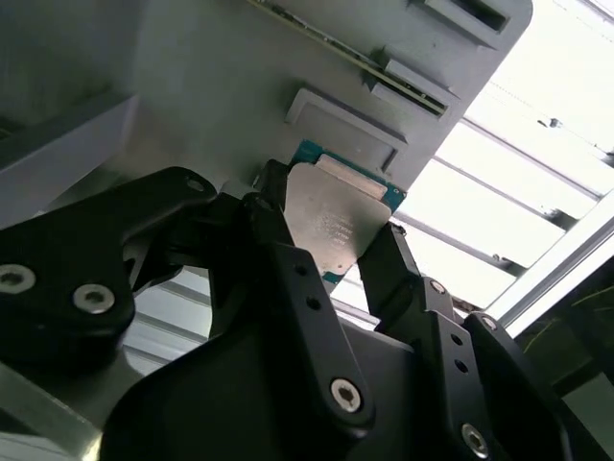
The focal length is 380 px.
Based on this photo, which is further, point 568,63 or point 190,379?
point 568,63

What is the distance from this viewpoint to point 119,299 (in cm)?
6.4

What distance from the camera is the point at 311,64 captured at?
0.171 metres

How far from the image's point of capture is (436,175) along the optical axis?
0.203m

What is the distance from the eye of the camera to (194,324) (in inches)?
10.74

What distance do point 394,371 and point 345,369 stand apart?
0.021m

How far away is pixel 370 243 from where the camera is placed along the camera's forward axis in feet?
0.495

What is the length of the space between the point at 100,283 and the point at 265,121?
0.449 ft

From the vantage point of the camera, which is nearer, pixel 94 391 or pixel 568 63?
pixel 94 391

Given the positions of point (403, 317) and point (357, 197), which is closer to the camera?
point (403, 317)

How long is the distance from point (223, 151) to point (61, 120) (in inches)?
2.84

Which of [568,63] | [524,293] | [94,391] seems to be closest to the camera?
[94,391]

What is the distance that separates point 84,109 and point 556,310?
1543mm

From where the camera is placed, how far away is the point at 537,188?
0.206 meters

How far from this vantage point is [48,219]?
7.1 centimetres

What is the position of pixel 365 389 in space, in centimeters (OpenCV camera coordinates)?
(1.0, 2.7, 6.4)

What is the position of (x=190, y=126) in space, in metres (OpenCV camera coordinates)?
(-0.057, -0.051, 0.188)

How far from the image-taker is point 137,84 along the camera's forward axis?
0.179 metres

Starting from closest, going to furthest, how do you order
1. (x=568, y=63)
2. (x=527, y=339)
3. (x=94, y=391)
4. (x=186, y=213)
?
(x=94, y=391) → (x=186, y=213) → (x=568, y=63) → (x=527, y=339)

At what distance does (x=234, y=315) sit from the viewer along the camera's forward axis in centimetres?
9.1

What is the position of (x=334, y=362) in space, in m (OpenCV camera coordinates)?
(0.005, 0.023, 0.066)

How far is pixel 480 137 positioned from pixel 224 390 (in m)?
0.181
